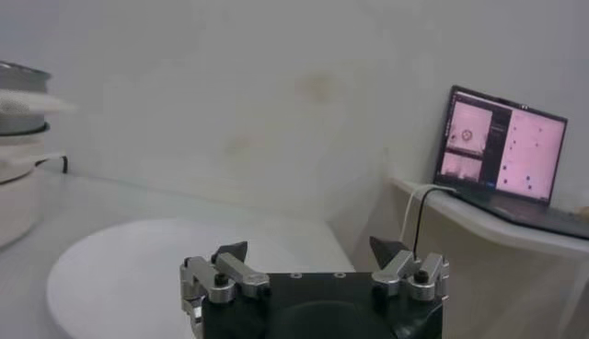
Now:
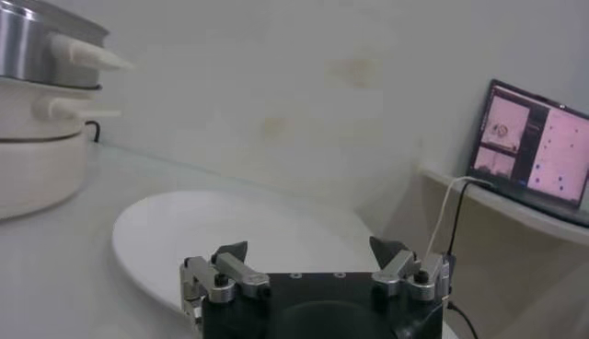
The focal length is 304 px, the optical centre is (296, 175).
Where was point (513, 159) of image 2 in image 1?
[479, 162]
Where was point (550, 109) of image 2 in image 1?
[513, 110]
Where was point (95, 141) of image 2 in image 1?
[63, 172]
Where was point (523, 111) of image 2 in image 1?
[486, 114]
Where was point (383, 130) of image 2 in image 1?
[348, 142]
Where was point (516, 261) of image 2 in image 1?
[493, 261]
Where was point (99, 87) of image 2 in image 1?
[47, 127]
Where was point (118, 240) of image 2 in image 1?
[55, 281]
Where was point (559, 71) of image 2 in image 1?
[517, 73]
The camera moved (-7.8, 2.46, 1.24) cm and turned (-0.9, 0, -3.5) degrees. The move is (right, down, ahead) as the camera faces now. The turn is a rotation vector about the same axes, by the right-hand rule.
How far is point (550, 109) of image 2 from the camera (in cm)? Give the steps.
Same point in image 1: (513, 110)
Lens distortion: small
With the camera's turn undone = (513, 110) rotated by (0.9, 0, 3.5) degrees = (517, 118)
Shift in x = 517 − 550 = -33 px
Pixels from centre = 517 − 296 = 221 px
Depth = (focal length × move right − pixels from centre × move ahead) / shift = (304 × (-7.8) − 221 × 1.24) / (-33) = (-2371.2 − 274.04) / (-33) = -2645.24 / (-33) = 80.2 cm
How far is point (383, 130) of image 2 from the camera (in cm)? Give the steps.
Same point in image 1: (348, 142)
Lens distortion: small
With the camera's turn undone = (348, 142) rotated by (0.9, 0, 3.5) degrees = (350, 140)
Shift in x = 350 − 383 = -33 px
Pixels from centre = 350 − 296 = 54 px
Depth = (focal length × move right − pixels from centre × move ahead) / shift = (304 × (-7.8) − 54 × 1.24) / (-33) = (-2371.2 − 66.96) / (-33) = -2438.16 / (-33) = 73.9 cm
